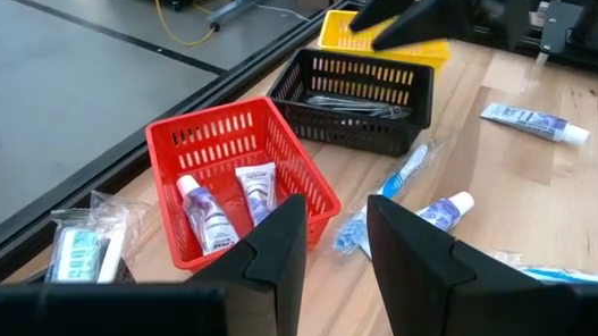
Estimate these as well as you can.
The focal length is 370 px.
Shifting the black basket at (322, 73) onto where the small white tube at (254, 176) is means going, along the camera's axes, 0.06 meters to the left, 0.11 meters down and 0.11 meters back.
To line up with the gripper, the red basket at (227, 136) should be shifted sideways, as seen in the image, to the right.
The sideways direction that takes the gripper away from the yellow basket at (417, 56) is left.
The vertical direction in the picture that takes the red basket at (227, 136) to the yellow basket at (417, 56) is up.
